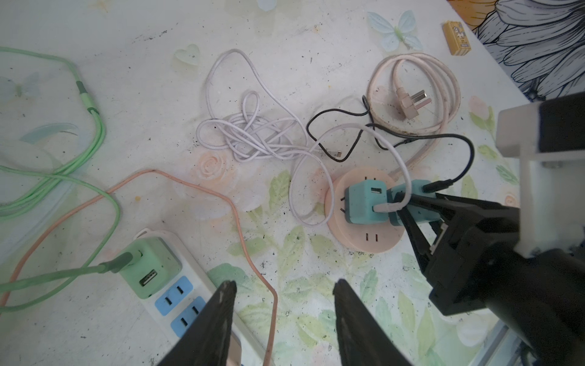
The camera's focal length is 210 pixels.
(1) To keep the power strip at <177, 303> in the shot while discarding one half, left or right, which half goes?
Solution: Right.
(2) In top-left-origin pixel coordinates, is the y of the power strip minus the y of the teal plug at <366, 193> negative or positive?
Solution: Positive.
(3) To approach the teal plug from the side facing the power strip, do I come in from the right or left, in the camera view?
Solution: Left.
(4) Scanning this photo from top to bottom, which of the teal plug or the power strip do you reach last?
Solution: The power strip.
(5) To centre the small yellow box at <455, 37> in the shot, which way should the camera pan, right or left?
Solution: Right.
